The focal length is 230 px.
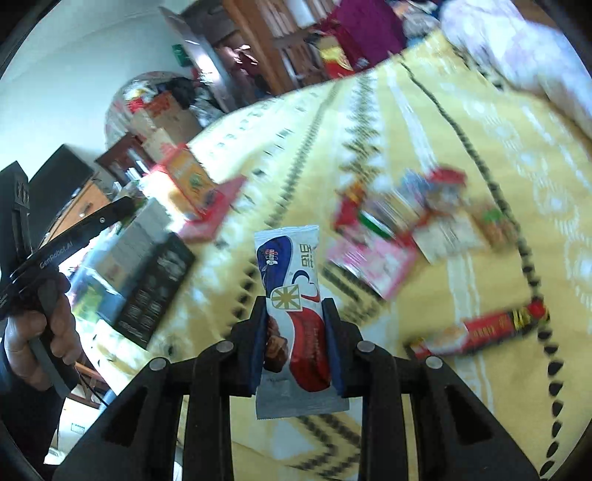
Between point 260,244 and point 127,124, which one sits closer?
point 260,244

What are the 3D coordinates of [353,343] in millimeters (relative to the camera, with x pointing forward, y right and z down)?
(82, 23, 38)

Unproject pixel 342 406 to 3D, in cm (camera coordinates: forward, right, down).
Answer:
(8.3, 2.2, 7.3)

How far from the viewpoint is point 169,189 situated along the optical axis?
35.8 cm

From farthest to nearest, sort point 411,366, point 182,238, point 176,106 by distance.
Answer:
1. point 176,106
2. point 182,238
3. point 411,366

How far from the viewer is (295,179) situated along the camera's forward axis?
40.9cm

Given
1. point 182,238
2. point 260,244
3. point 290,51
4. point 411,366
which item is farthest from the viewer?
point 290,51

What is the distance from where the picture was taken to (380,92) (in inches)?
22.34

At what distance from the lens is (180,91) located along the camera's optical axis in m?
1.586

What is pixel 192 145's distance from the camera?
1035mm

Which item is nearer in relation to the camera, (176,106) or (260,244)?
(260,244)

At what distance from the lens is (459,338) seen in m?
0.137

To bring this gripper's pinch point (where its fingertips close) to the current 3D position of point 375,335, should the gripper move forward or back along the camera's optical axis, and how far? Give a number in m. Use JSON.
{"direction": "forward", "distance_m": 0.045}

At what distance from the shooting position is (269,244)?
0.127 metres

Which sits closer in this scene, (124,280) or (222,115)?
(124,280)

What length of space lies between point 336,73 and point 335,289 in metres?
1.648

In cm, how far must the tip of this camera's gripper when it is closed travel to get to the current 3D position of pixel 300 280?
2.4

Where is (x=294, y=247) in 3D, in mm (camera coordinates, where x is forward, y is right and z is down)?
(126, 0, 0)

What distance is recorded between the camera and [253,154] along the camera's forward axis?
0.563 metres

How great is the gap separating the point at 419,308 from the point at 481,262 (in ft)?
0.275

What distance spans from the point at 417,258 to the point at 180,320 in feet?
1.020

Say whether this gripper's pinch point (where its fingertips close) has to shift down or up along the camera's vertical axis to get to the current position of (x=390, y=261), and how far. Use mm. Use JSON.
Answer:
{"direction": "up", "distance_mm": 22}

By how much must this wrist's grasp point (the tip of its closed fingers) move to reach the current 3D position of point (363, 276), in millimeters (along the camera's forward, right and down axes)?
(80, 64, -8)

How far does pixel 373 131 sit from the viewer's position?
1.349ft

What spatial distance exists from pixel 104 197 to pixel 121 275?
1.336 meters

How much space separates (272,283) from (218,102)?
2428 millimetres

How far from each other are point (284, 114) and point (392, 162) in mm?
567
